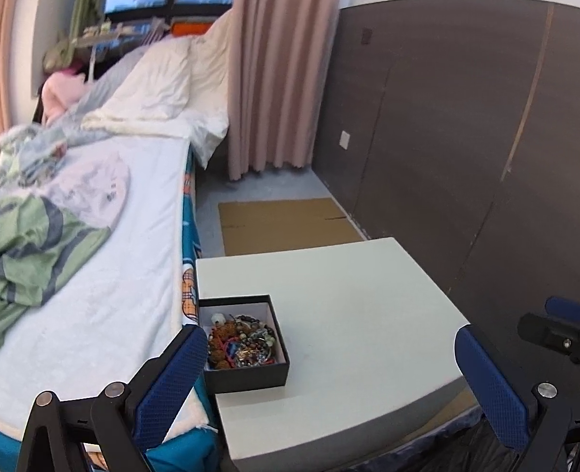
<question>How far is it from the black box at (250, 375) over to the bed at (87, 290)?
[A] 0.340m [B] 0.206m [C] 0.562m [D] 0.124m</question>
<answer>A</answer>
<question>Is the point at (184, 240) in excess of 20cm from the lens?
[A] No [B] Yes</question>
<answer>B</answer>
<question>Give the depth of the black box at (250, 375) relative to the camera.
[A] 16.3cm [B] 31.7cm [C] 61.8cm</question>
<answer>B</answer>
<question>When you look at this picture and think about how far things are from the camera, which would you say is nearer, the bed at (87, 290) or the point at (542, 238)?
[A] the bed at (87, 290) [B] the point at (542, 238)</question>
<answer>A</answer>
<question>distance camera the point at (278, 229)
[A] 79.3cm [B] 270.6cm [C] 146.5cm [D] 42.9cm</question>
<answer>C</answer>
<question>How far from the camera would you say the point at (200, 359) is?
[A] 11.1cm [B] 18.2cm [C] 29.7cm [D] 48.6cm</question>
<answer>A</answer>
